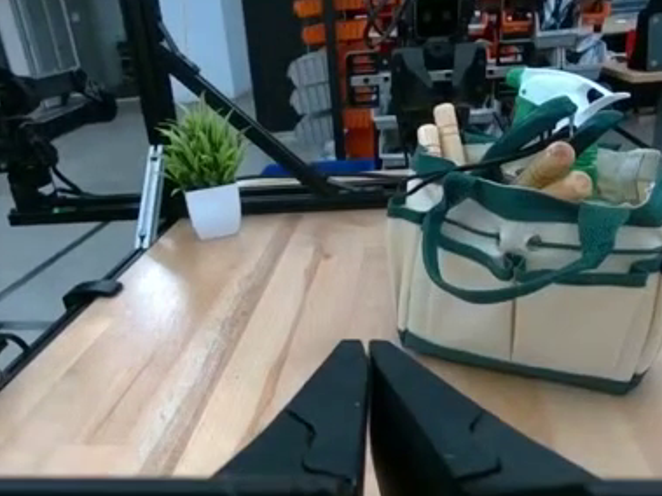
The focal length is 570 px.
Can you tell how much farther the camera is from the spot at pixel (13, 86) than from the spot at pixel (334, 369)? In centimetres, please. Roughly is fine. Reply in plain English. Around 70 centimetres deeper.
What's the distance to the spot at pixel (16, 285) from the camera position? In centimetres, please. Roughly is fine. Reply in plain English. Roughly 272 centimetres.
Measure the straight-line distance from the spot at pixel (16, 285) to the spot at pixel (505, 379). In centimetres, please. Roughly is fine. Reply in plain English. I get 287 centimetres.
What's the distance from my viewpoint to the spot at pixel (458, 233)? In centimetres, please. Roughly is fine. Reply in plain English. It's roughly 38 centimetres from the lens.
